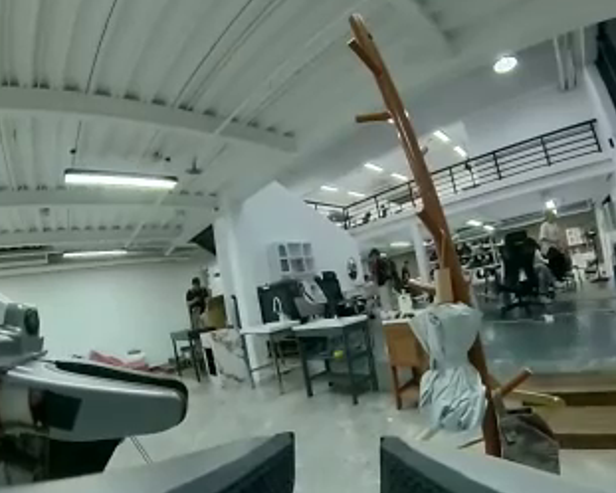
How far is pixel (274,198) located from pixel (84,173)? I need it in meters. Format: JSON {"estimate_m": 3.219}
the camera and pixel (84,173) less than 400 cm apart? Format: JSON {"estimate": true}
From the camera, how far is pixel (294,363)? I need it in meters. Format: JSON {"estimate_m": 3.894}
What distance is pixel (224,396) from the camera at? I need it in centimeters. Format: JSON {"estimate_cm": 341.3}
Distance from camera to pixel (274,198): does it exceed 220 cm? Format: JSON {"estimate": true}
